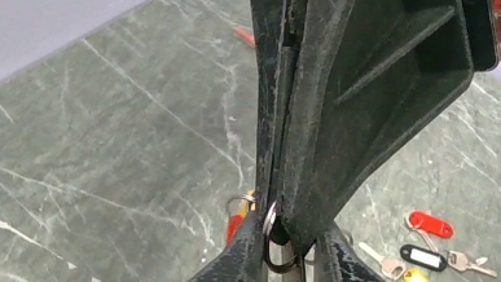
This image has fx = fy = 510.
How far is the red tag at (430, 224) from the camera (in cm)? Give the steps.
Physical size ≈ 5.0 cm
Endpoints: (409, 216), (452, 233)
Size in the image = sqrt((452 - 409)^2 + (233 - 216)^2) = 46 px
Distance from the camera = focal length * physical size / size in the image = 510 * 5.0 / 46 = 55.4 cm
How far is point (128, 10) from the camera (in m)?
0.77
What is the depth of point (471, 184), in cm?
61.7
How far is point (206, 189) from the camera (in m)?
0.54
